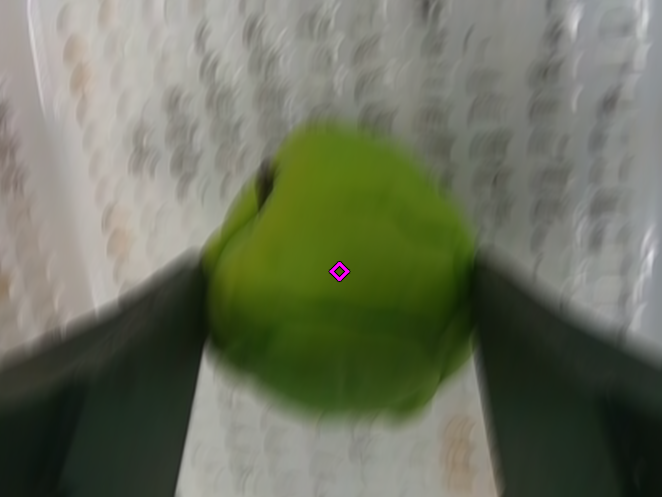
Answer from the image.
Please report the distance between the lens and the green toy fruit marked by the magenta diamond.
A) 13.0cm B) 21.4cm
A) 13.0cm
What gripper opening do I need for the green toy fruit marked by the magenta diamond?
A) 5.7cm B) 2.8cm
A) 5.7cm
